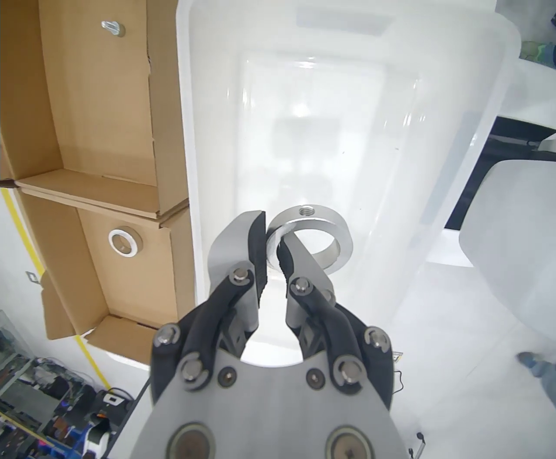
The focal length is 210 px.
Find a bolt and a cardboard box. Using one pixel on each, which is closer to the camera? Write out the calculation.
Bolt: pixel (112, 28), depth ≈ 18.8 cm
Cardboard box: pixel (86, 130), depth ≈ 25.4 cm
Compare the depths: 18.8 < 25.4
Closer to the camera: bolt
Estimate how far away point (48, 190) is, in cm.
22.5
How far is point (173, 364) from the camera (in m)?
0.06
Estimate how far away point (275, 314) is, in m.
0.35
